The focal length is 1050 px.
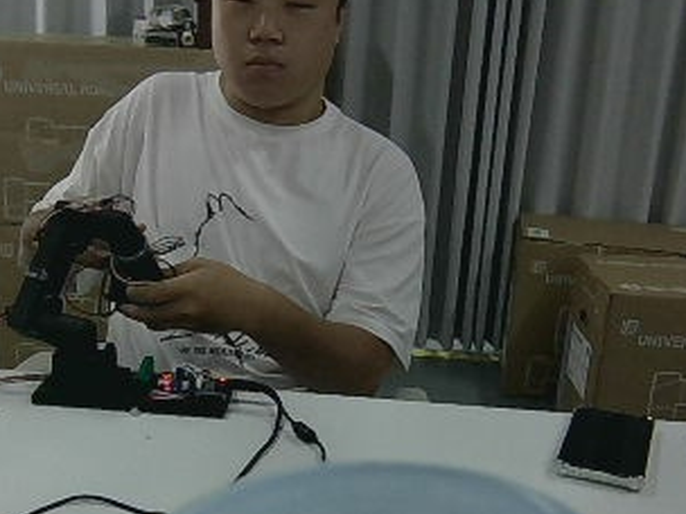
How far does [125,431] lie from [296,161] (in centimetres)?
55.8

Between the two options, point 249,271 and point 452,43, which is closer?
point 249,271

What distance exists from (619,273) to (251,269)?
1.510 meters

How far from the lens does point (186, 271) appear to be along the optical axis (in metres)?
1.279

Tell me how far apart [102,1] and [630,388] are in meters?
1.843

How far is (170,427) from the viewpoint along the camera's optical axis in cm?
100.7

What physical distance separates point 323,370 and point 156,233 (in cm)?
30.6

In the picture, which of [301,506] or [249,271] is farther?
[249,271]

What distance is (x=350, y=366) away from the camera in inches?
53.34

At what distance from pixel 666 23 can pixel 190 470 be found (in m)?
2.635

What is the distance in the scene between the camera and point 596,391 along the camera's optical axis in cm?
258.5

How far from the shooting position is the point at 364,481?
12.7cm

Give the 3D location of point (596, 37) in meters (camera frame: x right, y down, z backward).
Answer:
(0.736, -0.635, -3.189)

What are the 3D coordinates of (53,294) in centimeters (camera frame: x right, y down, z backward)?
(-30.1, 3.8, -107.9)

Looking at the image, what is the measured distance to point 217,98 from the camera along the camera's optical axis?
149.0cm

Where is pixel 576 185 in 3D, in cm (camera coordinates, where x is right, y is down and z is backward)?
(71.1, -21.3, -329.2)

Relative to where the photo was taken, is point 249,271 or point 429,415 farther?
point 249,271

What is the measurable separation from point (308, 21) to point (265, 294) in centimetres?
37.0

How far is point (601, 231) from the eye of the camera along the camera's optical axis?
314.8 cm

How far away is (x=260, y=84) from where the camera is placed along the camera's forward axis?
4.730ft

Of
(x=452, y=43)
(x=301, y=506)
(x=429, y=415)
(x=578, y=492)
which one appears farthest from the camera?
(x=452, y=43)

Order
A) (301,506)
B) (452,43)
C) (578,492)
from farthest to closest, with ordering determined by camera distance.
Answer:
1. (452,43)
2. (578,492)
3. (301,506)

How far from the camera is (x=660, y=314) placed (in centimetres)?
253.0
